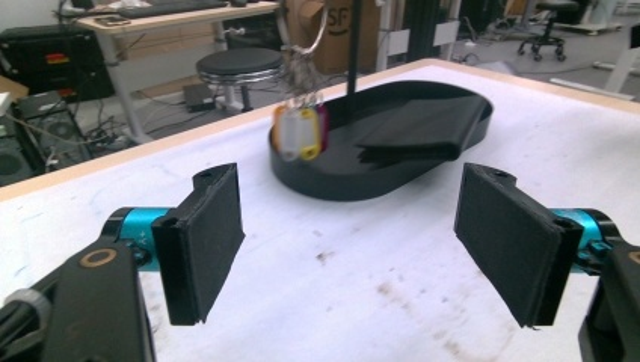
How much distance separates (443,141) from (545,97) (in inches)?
13.64

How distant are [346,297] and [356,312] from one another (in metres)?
0.012

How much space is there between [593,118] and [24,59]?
2.774m

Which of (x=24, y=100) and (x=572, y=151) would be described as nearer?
(x=572, y=151)

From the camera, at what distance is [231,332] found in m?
0.196

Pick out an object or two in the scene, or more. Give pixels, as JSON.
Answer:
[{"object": "tags", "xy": [299, 131]}]

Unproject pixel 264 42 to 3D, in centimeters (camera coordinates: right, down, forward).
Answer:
(-46.7, -116.6, 276.1)

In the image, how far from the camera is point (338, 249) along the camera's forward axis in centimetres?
25.0

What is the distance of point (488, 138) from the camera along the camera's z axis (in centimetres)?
39.1

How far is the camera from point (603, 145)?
372mm

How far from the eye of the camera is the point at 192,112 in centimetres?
206.6

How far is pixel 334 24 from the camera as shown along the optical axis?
95.57 inches

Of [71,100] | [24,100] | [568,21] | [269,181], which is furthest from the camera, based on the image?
[568,21]

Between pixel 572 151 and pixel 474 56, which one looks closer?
pixel 572 151

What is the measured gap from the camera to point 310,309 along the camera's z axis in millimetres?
208

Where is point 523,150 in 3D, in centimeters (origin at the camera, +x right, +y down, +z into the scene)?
(22.9, -3.5, 36.7)

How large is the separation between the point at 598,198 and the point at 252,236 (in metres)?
0.307

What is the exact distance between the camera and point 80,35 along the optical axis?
2.090 meters
